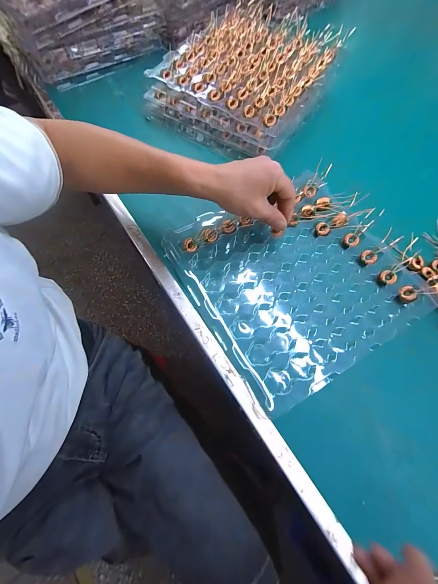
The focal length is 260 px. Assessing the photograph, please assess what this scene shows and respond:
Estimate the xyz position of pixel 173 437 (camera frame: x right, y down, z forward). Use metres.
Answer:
(-0.066, 0.207, 0.372)

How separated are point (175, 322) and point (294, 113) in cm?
81.5

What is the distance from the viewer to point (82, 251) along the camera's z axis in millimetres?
1182

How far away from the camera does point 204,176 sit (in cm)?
30.7

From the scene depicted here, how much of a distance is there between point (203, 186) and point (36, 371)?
273 millimetres

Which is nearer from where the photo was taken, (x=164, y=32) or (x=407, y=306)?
(x=407, y=306)

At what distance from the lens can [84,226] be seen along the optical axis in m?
1.227

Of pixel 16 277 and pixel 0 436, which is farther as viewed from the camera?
pixel 16 277

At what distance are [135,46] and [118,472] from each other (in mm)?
849

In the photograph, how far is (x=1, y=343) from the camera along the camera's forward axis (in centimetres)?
21.1

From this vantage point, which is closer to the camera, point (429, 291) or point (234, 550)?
point (234, 550)

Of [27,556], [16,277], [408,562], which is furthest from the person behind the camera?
[27,556]

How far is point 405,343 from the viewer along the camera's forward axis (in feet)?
1.124

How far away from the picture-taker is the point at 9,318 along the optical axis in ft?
0.742

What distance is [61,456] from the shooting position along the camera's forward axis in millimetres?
326

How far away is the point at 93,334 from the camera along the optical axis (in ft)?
1.453

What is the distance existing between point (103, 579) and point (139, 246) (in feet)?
3.194

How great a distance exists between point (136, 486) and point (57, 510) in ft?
0.361

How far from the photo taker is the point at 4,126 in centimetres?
24.8

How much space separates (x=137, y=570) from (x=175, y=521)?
662 mm

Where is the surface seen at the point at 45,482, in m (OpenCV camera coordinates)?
(-0.218, 0.238, 0.323)

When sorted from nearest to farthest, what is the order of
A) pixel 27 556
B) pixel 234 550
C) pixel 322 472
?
pixel 322 472 < pixel 234 550 < pixel 27 556

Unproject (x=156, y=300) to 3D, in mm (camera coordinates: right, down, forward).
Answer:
(-268, 36, 1099)
